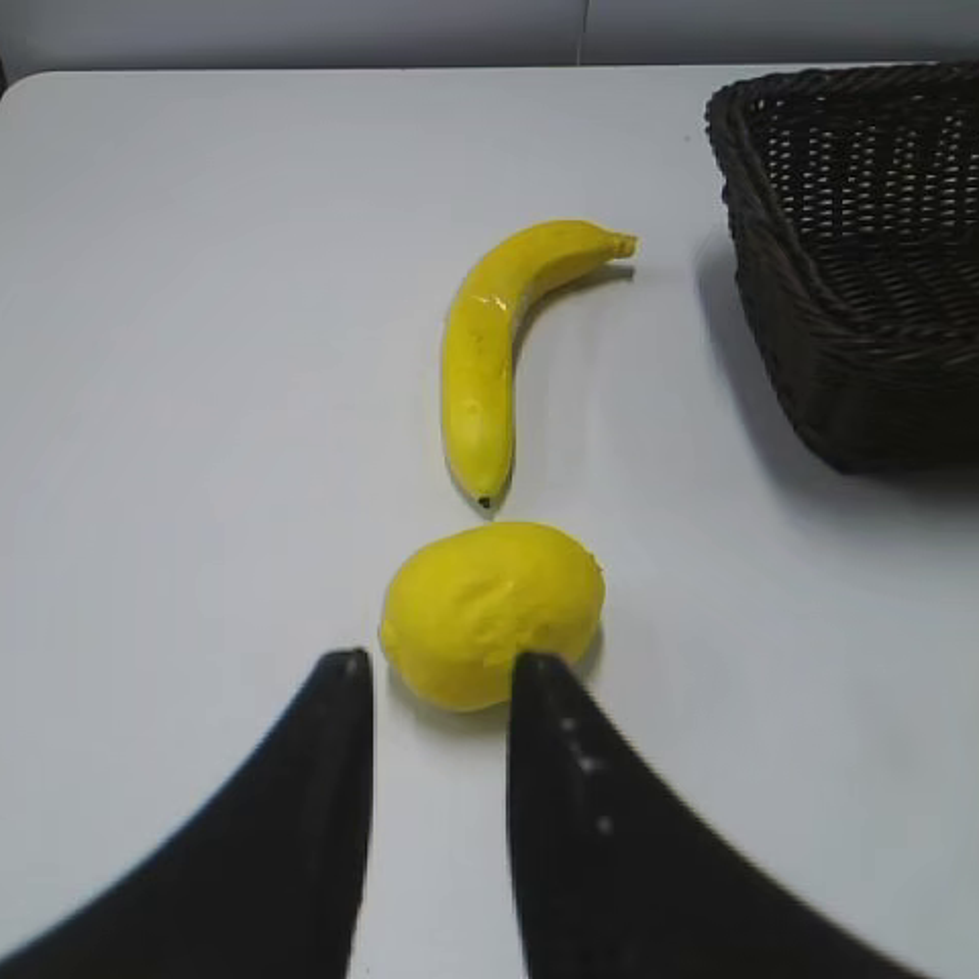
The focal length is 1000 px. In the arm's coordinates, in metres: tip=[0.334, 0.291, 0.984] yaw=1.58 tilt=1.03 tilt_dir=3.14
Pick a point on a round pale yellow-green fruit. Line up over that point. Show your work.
Round pale yellow-green fruit: pixel (494, 614)
Where the gripper would land: below the image
Error right in the image ≈ 0.026 m
Error up in the image ≈ 0.127 m
Image right, in the arm's axes = (cos(yaw), sin(yaw)) = (cos(1.58), sin(1.58)) = (-0.009, 1.000)
Image up, in the arm's axes = (-sin(yaw), cos(yaw)) = (-1.000, -0.009)
Move = error right × image right + error up × image up = 0.026 × (-0.009, 1.000) + 0.127 × (-1.000, -0.009) = (-0.127, 0.025) m
Goal = tip + move = (0.334, 0.291) + (-0.127, 0.025) = (0.207, 0.316) m
Distance to move = √((-0.127)² + 0.025²) = 0.129 m
Already lined up (within 0.02 m)? 0.129 ≥ 0.02, so no
